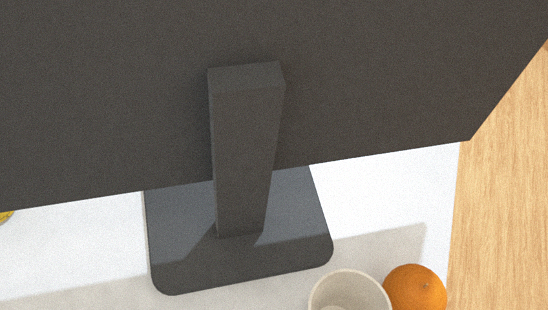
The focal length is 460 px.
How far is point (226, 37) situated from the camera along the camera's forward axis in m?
0.33

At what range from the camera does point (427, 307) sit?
19.11 inches

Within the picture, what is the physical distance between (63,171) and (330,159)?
0.27 m

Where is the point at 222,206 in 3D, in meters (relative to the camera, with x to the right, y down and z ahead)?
(-0.054, 0.054, 0.489)

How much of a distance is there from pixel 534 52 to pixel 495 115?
122.6 cm

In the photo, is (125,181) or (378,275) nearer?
(125,181)

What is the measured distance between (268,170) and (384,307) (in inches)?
7.16

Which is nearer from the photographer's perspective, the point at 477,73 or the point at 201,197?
the point at 477,73

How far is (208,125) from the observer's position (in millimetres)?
410

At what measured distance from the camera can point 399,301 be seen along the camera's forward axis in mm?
493

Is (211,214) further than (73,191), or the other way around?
(211,214)

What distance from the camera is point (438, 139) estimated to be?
0.53 meters

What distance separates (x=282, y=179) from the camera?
614mm

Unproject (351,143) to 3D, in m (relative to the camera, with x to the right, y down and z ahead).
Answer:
(0.082, -0.013, 0.492)

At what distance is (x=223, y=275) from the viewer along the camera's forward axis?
0.54 metres

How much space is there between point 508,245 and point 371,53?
3.692 feet

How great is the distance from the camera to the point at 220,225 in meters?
0.53
